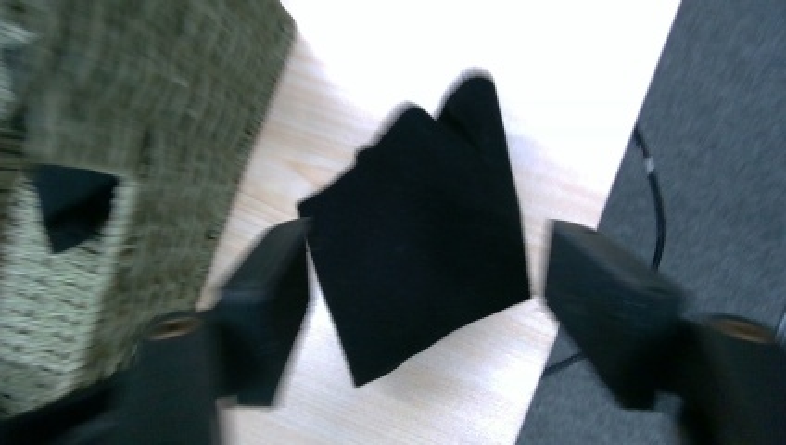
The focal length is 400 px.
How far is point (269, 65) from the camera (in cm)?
18.3
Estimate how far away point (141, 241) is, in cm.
14.3
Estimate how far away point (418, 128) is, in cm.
18.6
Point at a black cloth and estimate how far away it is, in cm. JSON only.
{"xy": [416, 236], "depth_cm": 18.9}
